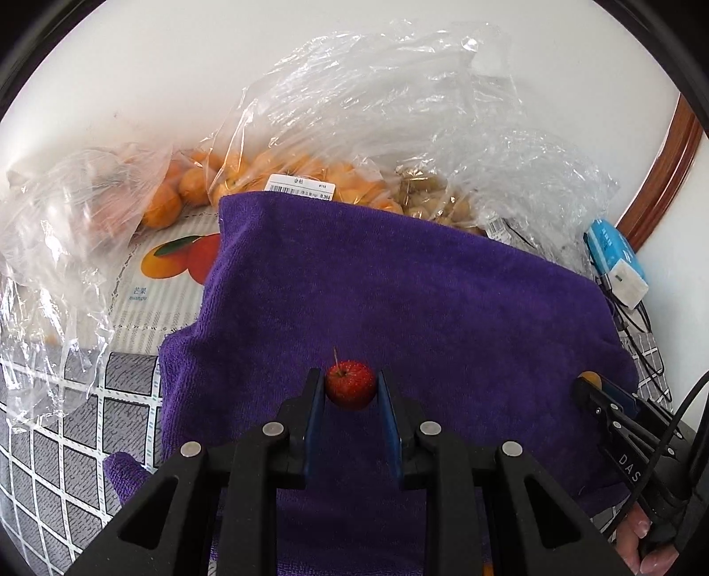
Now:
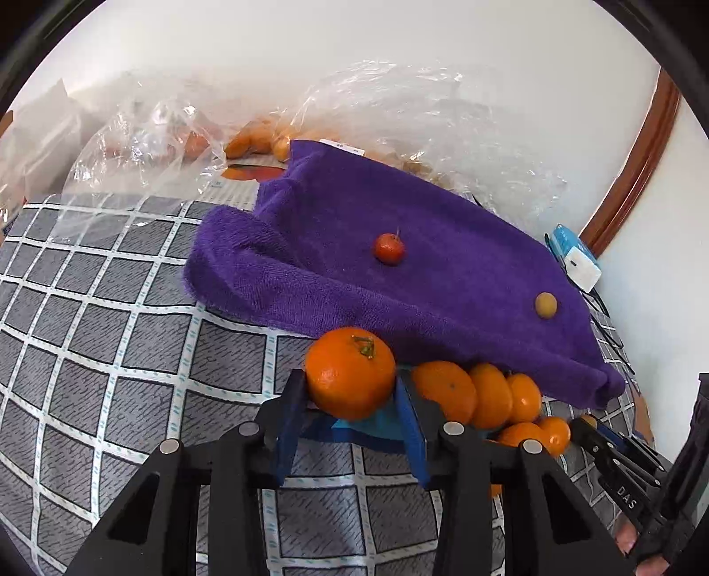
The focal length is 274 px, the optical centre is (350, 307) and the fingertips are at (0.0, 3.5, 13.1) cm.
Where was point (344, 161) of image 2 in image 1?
[303, 218]
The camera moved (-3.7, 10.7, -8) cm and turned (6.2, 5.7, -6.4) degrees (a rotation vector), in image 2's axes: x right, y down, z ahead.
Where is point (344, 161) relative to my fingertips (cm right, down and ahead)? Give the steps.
Match in image 1: (303, 218)
Lens distortion: too large to triangulate
Depth by eye: about 25.6 cm
Right of the camera: about -0.6 cm
Down from the camera: about -15.3 cm
From the fingertips = (right, down, depth) - fingertips = (-0.6, -15.3, 25.6) - (0.0, 3.5, 13.1) = (-0.6, -18.8, 12.5) cm
Between the fingers? no
